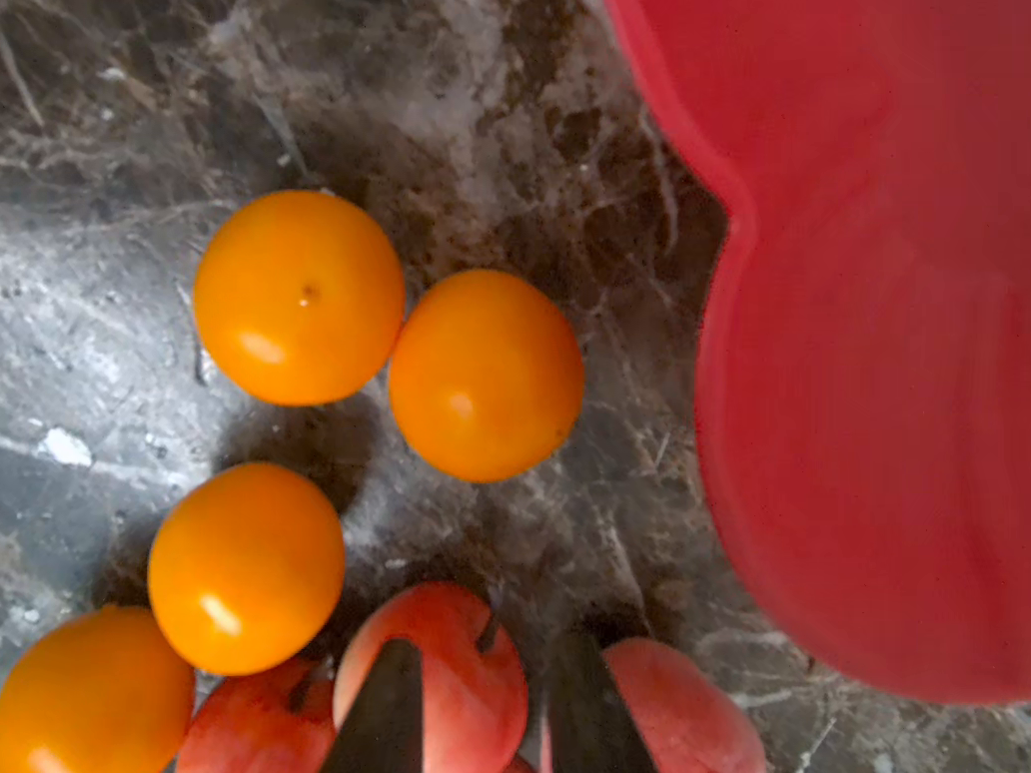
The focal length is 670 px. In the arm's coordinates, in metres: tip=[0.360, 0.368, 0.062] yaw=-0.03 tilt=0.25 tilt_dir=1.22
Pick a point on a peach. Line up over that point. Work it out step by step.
Peach: at (437, 615)
Where the gripper would land: (469, 496)
Gap right in the image: about -0.008 m
Gap up in the image: about -0.014 m
Image right, in the arm's axes = (cos(yaw), sin(yaw)) = (cos(-0.03), sin(-0.03)) = (1.000, -0.030)
Image up, in the arm's axes = (-sin(yaw), cos(yaw)) = (0.030, 1.000)
Move = gap right * image right + gap up * image up = -0.008 * (1.000, -0.030) + (-0.014) * (0.030, 1.000) = (-0.008, -0.014) m
New position = tip + move = (0.360, 0.368) + (-0.008, -0.014) = (0.352, 0.354) m
Length of the move = sqrt((-0.008)^2 + (-0.014)^2) = 0.016 m
Lined up before moving (within 0.02 m)? 0.016 < 0.02, so yes
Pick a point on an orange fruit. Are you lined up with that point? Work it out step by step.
Orange fruit: at (297, 283)
Where the gripper would land: (469, 496)
Gap right in the image: about -0.028 m
Gap up in the image: about 0.050 m
Image right, in the arm's axes = (cos(yaw), sin(yaw)) = (cos(-0.03), sin(-0.03)) = (1.000, -0.030)
Image up, in the arm's axes = (-sin(yaw), cos(yaw)) = (0.030, 1.000)
Move = gap right * image right + gap up * image up = -0.028 * (1.000, -0.030) + 0.050 * (0.030, 1.000) = (-0.026, 0.051) m
New position = tip + move = (0.360, 0.368) + (-0.026, 0.051) = (0.334, 0.419) m
Length of the move = sqrt((-0.026)^2 + 0.051^2) = 0.057 m
Lined up (within 0.02 m)? 0.057 >= 0.02, so no
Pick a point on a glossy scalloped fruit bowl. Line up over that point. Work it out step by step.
Glossy scalloped fruit bowl: at (1029, 503)
Where the gripper would land: (469, 496)
Gap right in the image: about 0.096 m
Gap up in the image: about 0.011 m
Image right, in the arm's axes = (cos(yaw), sin(yaw)) = (cos(-0.03), sin(-0.03)) = (1.000, -0.030)
Image up, in the arm's axes = (-sin(yaw), cos(yaw)) = (0.030, 1.000)
Move = gap right * image right + gap up * image up = 0.096 * (1.000, -0.030) + 0.011 * (0.030, 1.000) = (0.096, 0.008) m
New position = tip + move = (0.360, 0.368) + (0.096, 0.008) = (0.456, 0.376) m
Length of the move = sqrt(0.096^2 + 0.008^2) = 0.096 m
Lined up before moving (within 0.02 m)? 0.096 >= 0.02, so no
